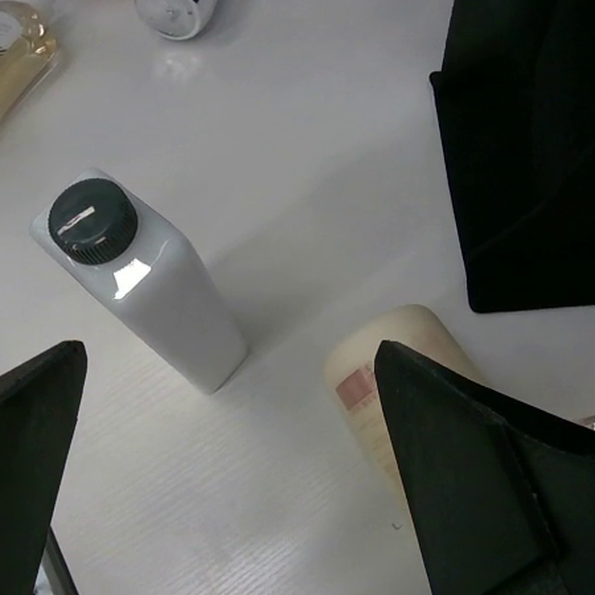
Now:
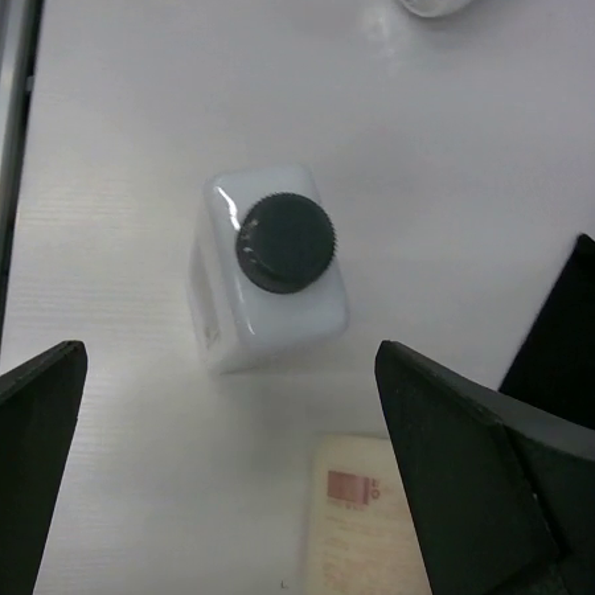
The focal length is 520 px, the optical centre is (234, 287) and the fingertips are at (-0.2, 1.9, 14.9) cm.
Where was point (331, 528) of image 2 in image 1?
[369, 432]
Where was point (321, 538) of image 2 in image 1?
[371, 446]
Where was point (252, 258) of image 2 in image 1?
[73, 244]
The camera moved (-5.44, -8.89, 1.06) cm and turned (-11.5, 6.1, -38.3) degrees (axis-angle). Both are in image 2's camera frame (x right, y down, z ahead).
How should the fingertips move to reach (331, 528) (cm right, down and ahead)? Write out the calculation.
Same point in image 1: (369, 432)
Lens distortion: small
Corrected for the turn = (369, 432) rotated by (11.5, -6.1, 38.3) degrees = (232, 362)
Parallax in y = 362 - 528 = -166 px
Pixels from centre = 362 - 287 = 75 px
Depth = (focal length · move down - pixels from centre · move ahead) / parallax = (520 · (-8.89) - 75 · 1.06) / (-166) = (-4622.8 - 79.5) / (-166) = -4702.3 / (-166) = 28.3 cm
Right of the camera = (x - centre x) · depth / focal length = (331 - 234) · 28.3 / 520 = 5.3 cm
Down from the camera = (y - centre y) · depth / focal length = (528 - 287) · 28.3 / 520 = 13.1 cm
Offset = (right, down, depth) - fingertips = (5.3, 13.1, 28.3) - (-0.2, 1.9, 14.9) = (5.5, 11.2, 13.4) cm
Between the fingers? no
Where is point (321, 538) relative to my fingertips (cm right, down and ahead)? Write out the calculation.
Same point in image 1: (371, 446)
Lens distortion: small
Corrected for the turn = (371, 446) rotated by (11.5, -6.1, 38.3) degrees = (225, 372)
Parallax in y = 372 - 538 = -166 px
Pixels from centre = 372 - 287 = 85 px
Depth = (focal length · move down - pixels from centre · move ahead) / parallax = (520 · (-8.89) - 85 · 1.06) / (-166) = (-4622.8 - 90.1) / (-166) = -4712.9 / (-166) = 28.4 cm
Right of the camera ≈ 4.8 cm
Down from the camera ≈ 13.9 cm
Offset = (right, down, depth) - fingertips = (4.8, 13.9, 28.4) - (-0.2, 1.9, 14.9) = (5.0, 12.0, 13.5) cm
Between the fingers? no
